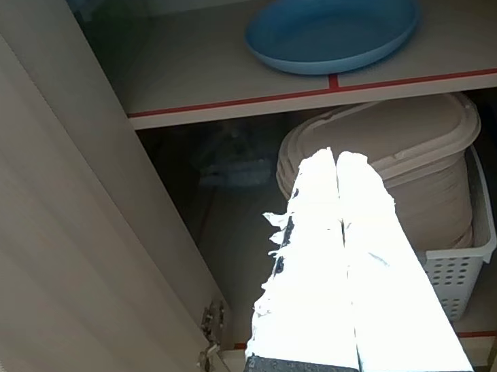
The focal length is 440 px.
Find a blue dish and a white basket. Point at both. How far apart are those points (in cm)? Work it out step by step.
Blue dish: at (332, 27), depth ≈ 53.2 cm
White basket: at (453, 266), depth ≈ 56.6 cm
Gap across the image ≈ 33.5 cm
Depth gap = 56.6 − 53.2 = 3.4 cm
Total distance = √(gap across the image² + depth gap²) = √(33.5² + 3.4²) = 33.7 cm
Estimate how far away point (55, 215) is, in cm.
34.1
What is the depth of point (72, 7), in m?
0.429
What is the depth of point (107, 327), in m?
0.398
